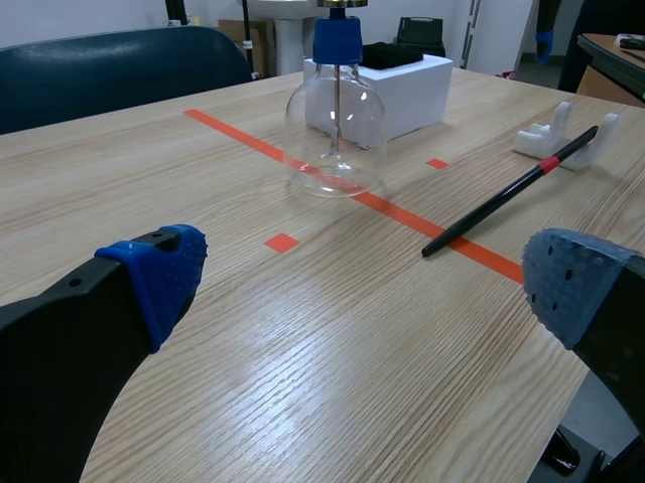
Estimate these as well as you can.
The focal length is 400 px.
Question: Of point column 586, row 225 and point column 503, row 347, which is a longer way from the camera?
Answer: point column 586, row 225

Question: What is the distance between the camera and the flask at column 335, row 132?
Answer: roughly 32.7 cm

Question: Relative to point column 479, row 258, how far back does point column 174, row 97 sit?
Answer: roughly 37.1 cm

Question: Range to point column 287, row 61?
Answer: roughly 248.4 cm

